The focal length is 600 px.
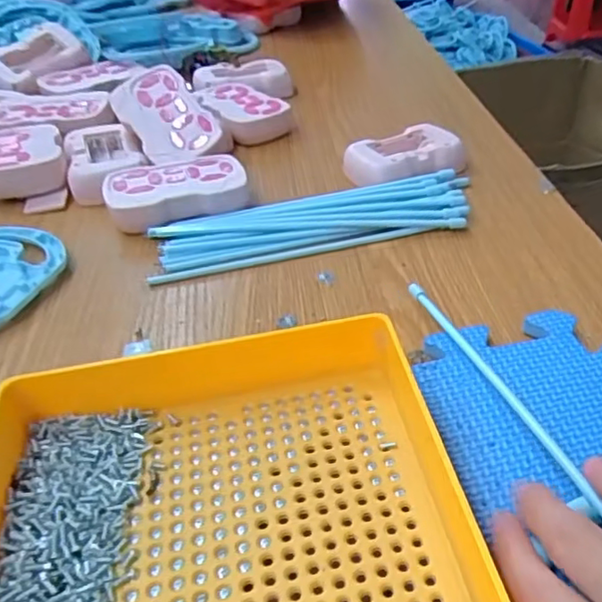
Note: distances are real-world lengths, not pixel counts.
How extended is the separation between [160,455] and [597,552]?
0.530 ft

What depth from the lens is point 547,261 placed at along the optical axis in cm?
35.2

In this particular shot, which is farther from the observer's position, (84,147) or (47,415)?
(84,147)

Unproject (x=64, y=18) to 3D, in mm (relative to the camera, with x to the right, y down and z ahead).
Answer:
(-222, -277, 670)

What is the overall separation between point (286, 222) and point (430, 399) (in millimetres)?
174

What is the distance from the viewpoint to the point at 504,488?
0.715ft

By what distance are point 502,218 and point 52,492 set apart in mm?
307

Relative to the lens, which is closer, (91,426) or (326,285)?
(91,426)

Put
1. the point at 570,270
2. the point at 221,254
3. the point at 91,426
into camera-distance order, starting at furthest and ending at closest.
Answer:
the point at 221,254 > the point at 570,270 > the point at 91,426

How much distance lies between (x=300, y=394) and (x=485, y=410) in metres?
0.081

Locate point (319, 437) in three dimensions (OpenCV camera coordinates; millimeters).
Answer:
(10, 54, 238)

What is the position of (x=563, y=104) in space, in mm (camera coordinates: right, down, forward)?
(675, -499, 1464)

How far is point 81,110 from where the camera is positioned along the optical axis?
52.9 centimetres

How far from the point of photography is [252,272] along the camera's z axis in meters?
0.370

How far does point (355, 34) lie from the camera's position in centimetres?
80.6

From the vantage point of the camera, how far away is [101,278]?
14.85 inches

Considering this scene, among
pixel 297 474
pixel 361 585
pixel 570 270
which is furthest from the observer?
pixel 570 270

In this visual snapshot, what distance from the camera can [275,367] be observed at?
0.842 ft

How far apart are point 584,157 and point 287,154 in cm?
126.0

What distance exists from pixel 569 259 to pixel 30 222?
351 millimetres

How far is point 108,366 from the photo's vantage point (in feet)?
0.807

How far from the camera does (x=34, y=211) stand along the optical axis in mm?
448
